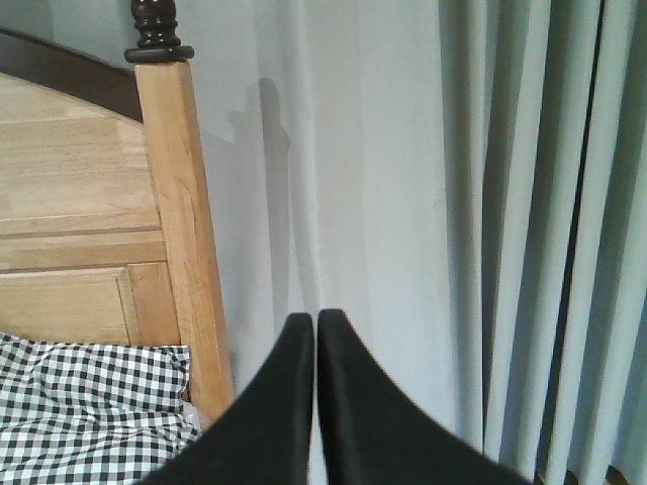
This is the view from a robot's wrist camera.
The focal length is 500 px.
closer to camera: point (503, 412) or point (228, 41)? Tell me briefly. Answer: It's point (228, 41).
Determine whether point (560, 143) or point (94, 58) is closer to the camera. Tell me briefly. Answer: Should be point (94, 58).
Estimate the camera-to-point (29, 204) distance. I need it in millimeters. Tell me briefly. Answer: The camera is 764 millimeters from point (29, 204).
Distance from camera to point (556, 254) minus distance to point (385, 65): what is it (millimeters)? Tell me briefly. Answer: It's 160 millimeters deeper.
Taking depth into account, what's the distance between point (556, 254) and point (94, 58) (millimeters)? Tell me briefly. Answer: Looks like 872 millimeters.
